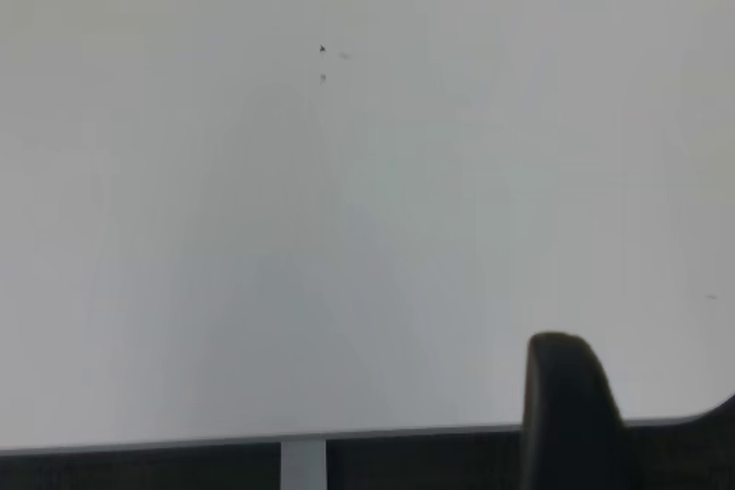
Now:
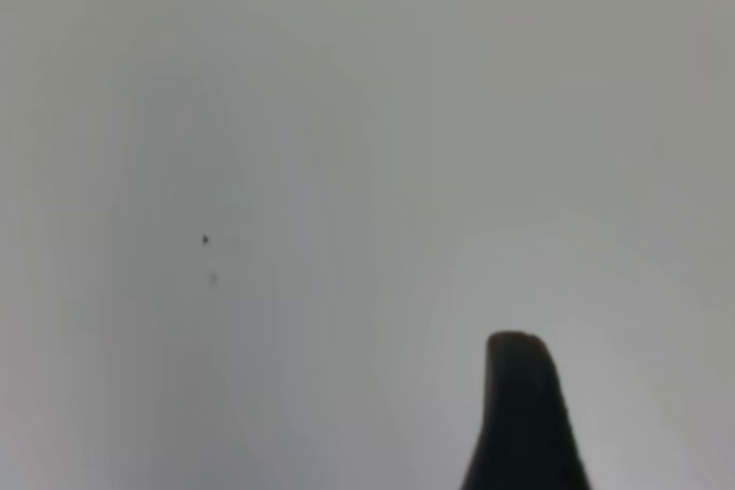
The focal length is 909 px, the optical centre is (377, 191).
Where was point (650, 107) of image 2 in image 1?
[727, 12]
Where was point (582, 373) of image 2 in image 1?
[626, 202]
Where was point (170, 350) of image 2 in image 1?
[277, 124]
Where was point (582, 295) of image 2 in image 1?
[638, 144]
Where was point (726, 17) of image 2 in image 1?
out of view
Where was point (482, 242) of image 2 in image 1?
[558, 89]
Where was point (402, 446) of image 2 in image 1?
[458, 229]
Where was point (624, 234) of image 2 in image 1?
[684, 104]
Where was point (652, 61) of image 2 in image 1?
out of view
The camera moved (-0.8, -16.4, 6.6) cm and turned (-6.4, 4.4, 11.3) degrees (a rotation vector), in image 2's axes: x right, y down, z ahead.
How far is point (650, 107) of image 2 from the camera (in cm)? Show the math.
Same point in image 1: (727, 12)
Lens distortion: small
Corrected for the turn = (727, 12) rotated by (6.4, -4.4, -11.3) degrees = (608, -150)
Disparity in y = -150 - 107 = -257 px
Pixels from centre = -150 - 191 = -341 px
Depth = (focal length * move down - pixels from centre * move ahead) / disparity = (909 * (-16.4) - (-341) * 6.6) / (-257) = (-14907.6 - (-2250.6)) / (-257) = -12657 / (-257) = 49.2 cm
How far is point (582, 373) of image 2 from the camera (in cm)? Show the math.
Same point in image 1: (626, 202)
Lens distortion: small
Corrected for the turn = (626, 202) rotated by (6.4, -4.4, -11.3) degrees = (542, 60)
Disparity in y = 60 - 373 = -313 px
Pixels from centre = 60 - 191 = -131 px
Depth = (focal length * move down - pixels from centre * move ahead) / disparity = (909 * (-16.4) - (-131) * 6.6) / (-313) = (-14907.6 - (-864.6)) / (-313) = -14043 / (-313) = 44.9 cm
